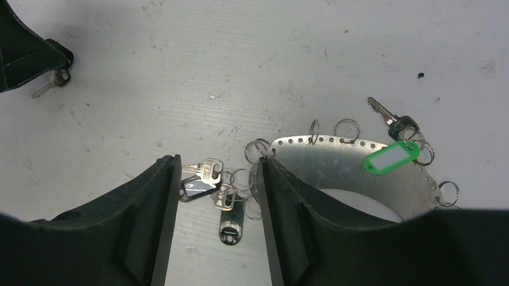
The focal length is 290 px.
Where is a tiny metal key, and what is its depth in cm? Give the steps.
Position in the image: (399, 123)
Edge pixels: (371, 97), (412, 138)
Span in pixels = √((412 − 371)² + (138 − 97)²) = 58 px
Physical span ≈ 5.2 cm
Distance = focal length × physical span ÷ span in pixels = 290 × 5.2 ÷ 58 = 26.0 cm
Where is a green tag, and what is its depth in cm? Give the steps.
Position in the image: (397, 154)
Edge pixels: (365, 169), (416, 145)
Span in pixels = √((416 − 365)² + (169 − 145)²) = 56 px
Physical span ≈ 5.0 cm
Distance = focal length × physical span ÷ span in pixels = 290 × 5.0 ÷ 56 = 25.9 cm
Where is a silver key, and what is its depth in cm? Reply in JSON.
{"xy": [203, 169], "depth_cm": 29.1}
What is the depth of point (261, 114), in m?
0.29
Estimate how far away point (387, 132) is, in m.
0.27
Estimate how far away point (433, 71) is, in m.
0.27
